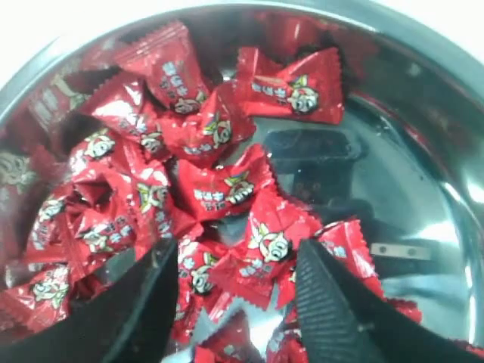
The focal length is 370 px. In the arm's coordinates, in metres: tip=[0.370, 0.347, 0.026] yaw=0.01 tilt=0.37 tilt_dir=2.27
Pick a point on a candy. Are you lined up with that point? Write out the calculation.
Candy: at (268, 245)
Where the gripper would land: (251, 247)
Gap right in the image: about 0.007 m
Gap up in the image: about 0.001 m
Image right, in the arm's axes = (cos(yaw), sin(yaw)) = (cos(0.01), sin(0.01)) = (1.000, 0.010)
Image up, in the arm's axes = (-sin(yaw), cos(yaw)) = (-0.010, 1.000)
Move = gap right * image right + gap up * image up = 0.007 * (1.000, 0.010) + 0.001 * (-0.010, 1.000) = (0.007, 0.001) m
Goal = tip + move = (0.370, 0.347) + (0.007, 0.001) = (0.377, 0.348) m
Length of the move = sqrt(0.007^2 + 0.001^2) = 0.007 m
Lined up (within 0.02 m)? 0.007 < 0.02, so yes
